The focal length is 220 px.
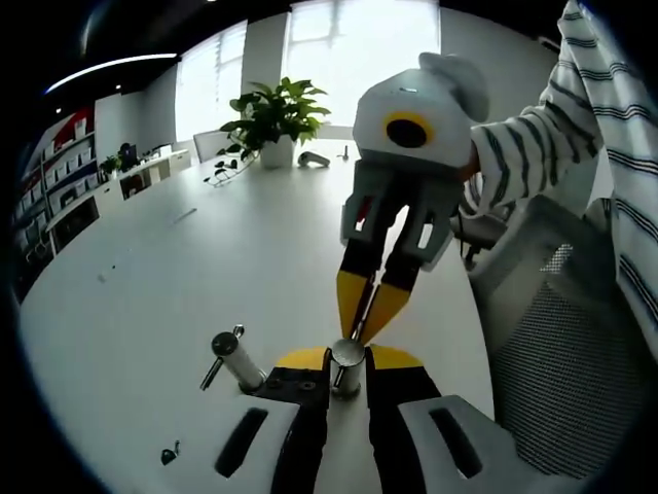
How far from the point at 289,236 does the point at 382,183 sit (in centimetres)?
23.0

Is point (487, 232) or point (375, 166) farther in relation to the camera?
point (487, 232)

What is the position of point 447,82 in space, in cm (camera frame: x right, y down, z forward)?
(5.9, -9.6, 8.5)

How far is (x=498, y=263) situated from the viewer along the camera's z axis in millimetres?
239

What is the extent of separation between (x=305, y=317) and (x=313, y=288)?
43 millimetres

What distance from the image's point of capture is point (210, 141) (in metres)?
1.229

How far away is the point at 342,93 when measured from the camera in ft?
6.325

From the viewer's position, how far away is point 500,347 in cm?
19.6

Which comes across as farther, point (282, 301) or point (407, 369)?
point (282, 301)

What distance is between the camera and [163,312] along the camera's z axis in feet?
0.613

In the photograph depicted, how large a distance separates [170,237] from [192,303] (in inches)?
8.53

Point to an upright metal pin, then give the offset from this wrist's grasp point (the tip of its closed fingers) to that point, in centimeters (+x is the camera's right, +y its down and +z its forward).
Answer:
(346, 366), offset (-0.2, 0.7, -0.4)

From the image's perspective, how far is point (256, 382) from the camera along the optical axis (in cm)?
13.3

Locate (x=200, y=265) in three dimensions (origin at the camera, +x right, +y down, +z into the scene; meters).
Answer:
(-0.208, 0.019, 0.265)

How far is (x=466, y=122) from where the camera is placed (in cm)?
9.2

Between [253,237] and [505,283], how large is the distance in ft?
1.252

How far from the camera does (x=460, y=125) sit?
9.2 centimetres

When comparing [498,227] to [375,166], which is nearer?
[375,166]
